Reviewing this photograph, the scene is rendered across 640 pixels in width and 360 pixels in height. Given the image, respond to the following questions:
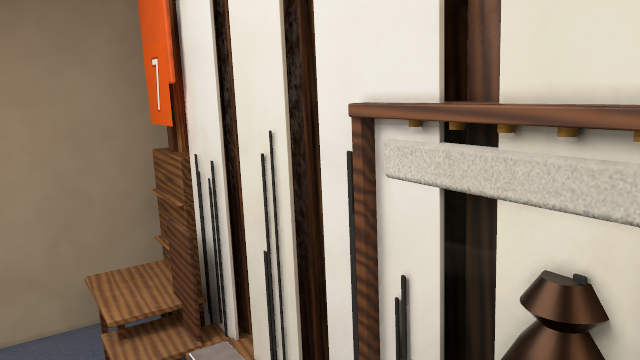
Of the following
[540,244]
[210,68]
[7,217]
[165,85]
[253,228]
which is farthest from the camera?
[7,217]

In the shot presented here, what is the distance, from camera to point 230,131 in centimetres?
269.9

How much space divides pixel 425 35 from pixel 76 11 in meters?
3.446

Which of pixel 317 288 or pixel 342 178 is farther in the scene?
pixel 317 288

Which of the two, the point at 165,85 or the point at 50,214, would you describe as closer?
the point at 165,85

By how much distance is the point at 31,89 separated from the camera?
3.791 meters

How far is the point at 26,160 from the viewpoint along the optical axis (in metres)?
3.834

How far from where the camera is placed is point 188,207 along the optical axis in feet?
10.764

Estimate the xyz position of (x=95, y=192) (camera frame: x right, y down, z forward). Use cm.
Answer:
(-179.4, 10.0, 411.9)

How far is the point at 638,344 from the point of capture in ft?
3.116

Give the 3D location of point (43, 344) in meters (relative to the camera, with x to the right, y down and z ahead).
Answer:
(-2.113, 1.257, 3.939)

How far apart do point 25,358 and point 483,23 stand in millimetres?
3927

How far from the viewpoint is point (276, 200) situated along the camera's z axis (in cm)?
215.2

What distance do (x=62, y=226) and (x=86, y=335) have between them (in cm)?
87.8

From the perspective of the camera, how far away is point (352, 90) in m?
1.596

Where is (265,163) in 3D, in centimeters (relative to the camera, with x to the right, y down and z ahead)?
(-23.2, -7.0, 219.4)

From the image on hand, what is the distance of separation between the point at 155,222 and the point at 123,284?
1168mm

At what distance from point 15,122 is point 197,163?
176.8 centimetres

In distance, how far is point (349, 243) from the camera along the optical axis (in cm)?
172.6

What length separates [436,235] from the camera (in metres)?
1.365

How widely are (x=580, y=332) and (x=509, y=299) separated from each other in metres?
0.188

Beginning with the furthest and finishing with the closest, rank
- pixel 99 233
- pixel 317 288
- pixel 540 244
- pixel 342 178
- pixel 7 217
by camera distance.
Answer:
pixel 99 233
pixel 7 217
pixel 317 288
pixel 342 178
pixel 540 244

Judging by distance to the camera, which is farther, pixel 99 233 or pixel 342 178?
pixel 99 233
